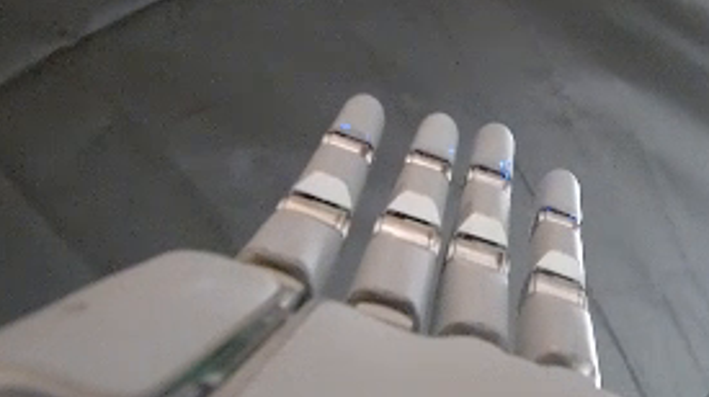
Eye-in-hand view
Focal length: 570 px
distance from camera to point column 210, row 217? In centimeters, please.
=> 59.4 centimeters
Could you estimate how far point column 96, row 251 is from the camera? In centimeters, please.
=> 57.7 centimeters
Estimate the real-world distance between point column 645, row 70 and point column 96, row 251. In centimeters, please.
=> 65.6 centimeters
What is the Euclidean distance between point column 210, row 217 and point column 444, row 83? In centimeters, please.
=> 27.0 centimeters
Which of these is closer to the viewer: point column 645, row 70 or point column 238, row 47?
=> point column 238, row 47
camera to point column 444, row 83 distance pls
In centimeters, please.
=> 64.9 centimeters
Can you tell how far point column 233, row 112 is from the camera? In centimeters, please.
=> 59.8 centimeters
